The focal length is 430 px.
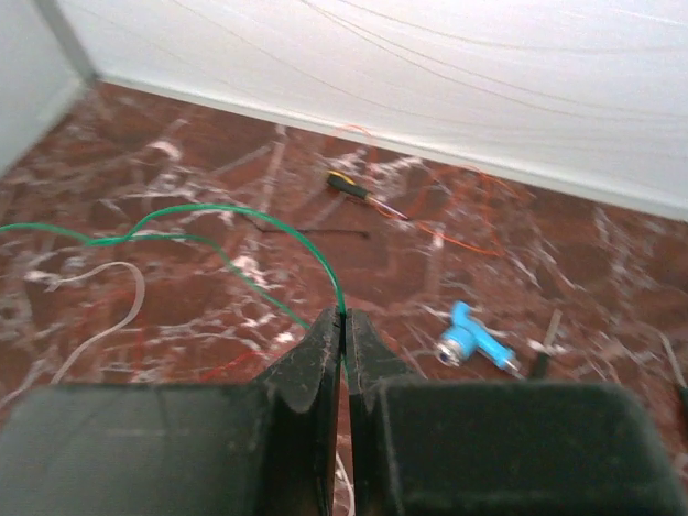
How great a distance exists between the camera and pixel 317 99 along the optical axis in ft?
2.46

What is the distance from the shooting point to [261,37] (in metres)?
0.68

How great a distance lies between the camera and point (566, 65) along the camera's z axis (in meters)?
0.56

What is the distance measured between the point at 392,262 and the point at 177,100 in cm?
53.0

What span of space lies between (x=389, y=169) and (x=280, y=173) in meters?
0.18

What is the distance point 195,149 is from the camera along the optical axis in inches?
29.70

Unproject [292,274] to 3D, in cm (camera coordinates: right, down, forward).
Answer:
(-7.4, 2.4, 62.0)

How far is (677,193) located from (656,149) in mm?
98

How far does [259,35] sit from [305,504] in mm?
745

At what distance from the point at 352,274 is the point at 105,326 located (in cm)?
34.5

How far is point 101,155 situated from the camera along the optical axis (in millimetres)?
750

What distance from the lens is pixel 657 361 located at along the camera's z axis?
54.1cm

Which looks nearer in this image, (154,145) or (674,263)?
(674,263)

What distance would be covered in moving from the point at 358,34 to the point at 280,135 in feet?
0.73

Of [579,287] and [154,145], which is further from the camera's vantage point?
[154,145]

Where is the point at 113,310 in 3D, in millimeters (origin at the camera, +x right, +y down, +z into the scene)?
(-318, 73, 594)

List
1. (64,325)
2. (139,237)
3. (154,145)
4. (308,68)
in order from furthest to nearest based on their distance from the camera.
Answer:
(154,145)
(308,68)
(139,237)
(64,325)

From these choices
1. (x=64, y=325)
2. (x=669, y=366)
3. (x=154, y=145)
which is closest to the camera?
(x=669, y=366)

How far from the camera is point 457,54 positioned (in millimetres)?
597

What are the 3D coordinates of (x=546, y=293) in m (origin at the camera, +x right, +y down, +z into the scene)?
(0.282, 0.049, 0.596)

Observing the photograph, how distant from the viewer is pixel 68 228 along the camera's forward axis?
2.198 ft

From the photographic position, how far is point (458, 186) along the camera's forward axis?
699 millimetres

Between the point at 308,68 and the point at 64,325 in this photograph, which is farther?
the point at 308,68
